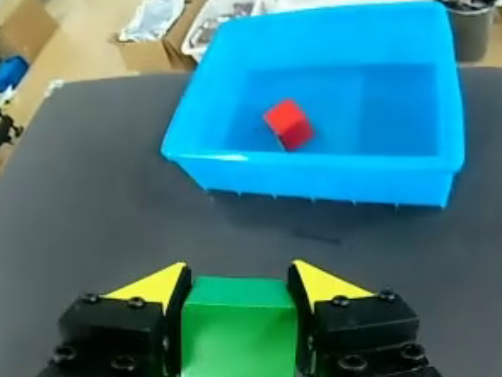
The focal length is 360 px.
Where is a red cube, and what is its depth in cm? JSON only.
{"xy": [287, 121], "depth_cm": 30.5}
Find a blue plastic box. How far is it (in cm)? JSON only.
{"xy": [367, 70], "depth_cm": 34.2}
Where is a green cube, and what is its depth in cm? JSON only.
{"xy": [238, 323], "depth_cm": 8.5}
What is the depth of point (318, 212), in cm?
28.0
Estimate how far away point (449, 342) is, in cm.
18.3
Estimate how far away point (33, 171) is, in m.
0.461
